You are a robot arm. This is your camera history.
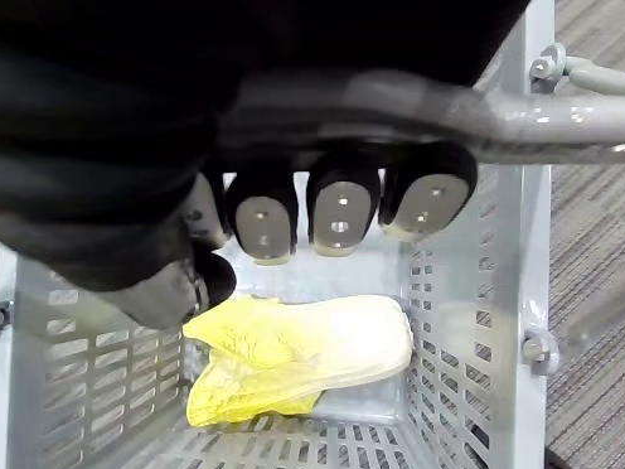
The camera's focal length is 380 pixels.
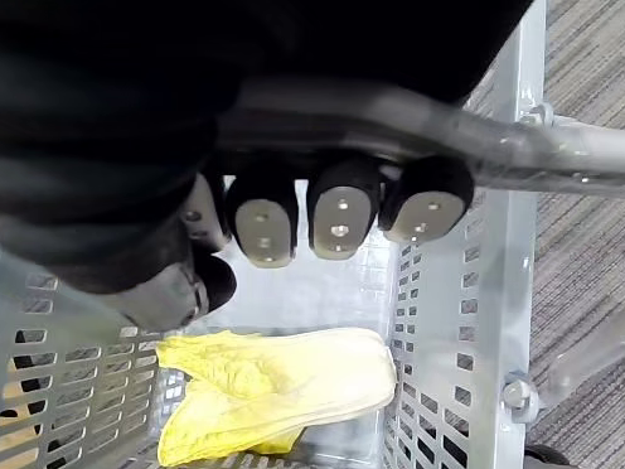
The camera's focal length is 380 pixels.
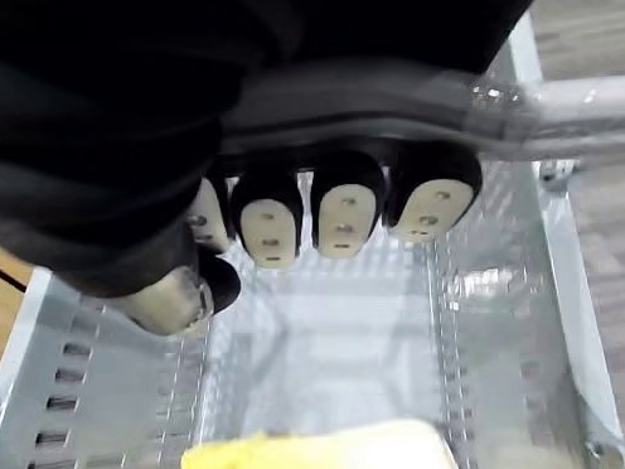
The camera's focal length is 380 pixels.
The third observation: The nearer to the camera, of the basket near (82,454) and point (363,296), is the basket near (82,454).
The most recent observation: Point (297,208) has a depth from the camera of 96 mm.
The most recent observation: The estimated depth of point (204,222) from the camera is 93 mm.
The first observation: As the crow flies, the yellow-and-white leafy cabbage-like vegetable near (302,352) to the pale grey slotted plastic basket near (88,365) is 177 mm.
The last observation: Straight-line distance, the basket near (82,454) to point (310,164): 210 mm.
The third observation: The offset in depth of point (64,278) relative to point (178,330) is -29 mm.
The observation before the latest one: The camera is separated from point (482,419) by 161 mm.
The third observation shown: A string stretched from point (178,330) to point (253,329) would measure 262 mm.
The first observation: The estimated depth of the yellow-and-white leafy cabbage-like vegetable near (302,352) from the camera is 339 mm.
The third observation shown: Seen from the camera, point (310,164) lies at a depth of 92 mm.
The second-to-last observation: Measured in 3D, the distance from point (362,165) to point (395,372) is 275 mm.
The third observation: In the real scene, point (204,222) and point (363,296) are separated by 277 mm, point to point.
